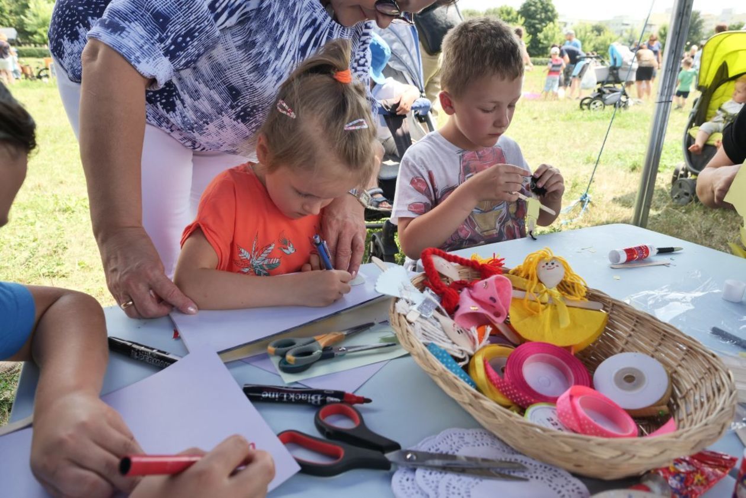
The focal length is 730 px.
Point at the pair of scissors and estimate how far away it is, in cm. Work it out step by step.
Location: (380, 450)
Edge pixels: (277, 434), (526, 479)
Span in pixels = sqrt((526 - 277)^2 + (479 - 434)^2) = 253 px
Actual span: about 23.3 cm
Distance = focal length * actual span / span in pixels = 730 * 23.3 / 253 = 67.2 cm
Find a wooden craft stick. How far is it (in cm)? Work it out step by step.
Location: (567, 302)
Edge pixels: (513, 294), (603, 308)
Span in pixels = sqrt((603 - 513)^2 + (308 - 294)^2) = 91 px
Actual span: about 10.9 cm
Distance = focal length * actual span / span in pixels = 730 * 10.9 / 91 = 87.4 cm
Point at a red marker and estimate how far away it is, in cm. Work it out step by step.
Location: (158, 463)
Edge pixels: (119, 468), (254, 447)
Span in pixels = sqrt((254 - 119)^2 + (468 - 447)^2) = 137 px
Actual span: about 10.3 cm
Distance = focal length * actual span / span in pixels = 730 * 10.3 / 137 = 54.9 cm
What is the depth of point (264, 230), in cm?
112.8
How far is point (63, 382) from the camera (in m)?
0.712
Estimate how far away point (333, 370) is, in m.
0.814
